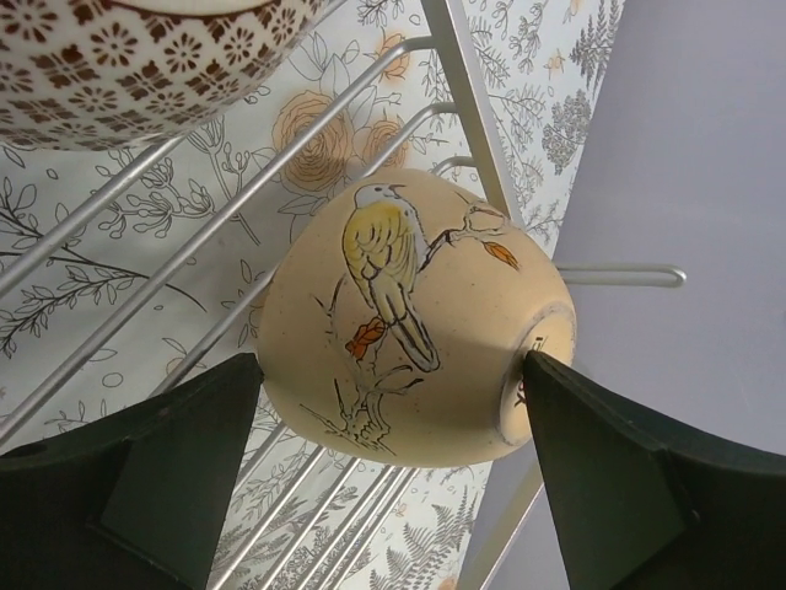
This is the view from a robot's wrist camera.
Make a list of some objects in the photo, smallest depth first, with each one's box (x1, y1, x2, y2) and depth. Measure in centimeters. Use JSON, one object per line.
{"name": "brown patterned bowl", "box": [0, 0, 327, 150], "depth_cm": 6.8}
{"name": "metal dish rack", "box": [0, 0, 685, 590], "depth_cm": 14.0}

